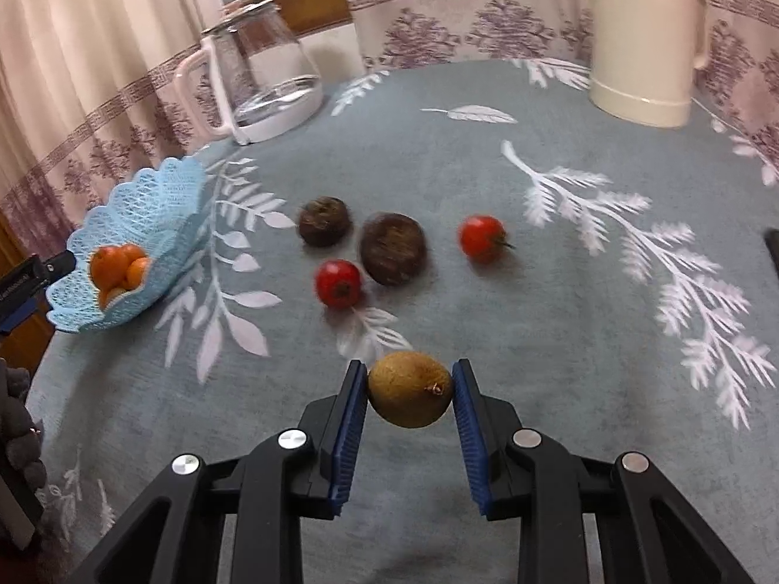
If a hook dragged the blue basket at <153, 212> horizontally until it lined up with the picture's centre, would it move right or left?
right
To tow the blue basket at <153, 212> toward the nearer side edge of the picture, do you pull it left?
yes
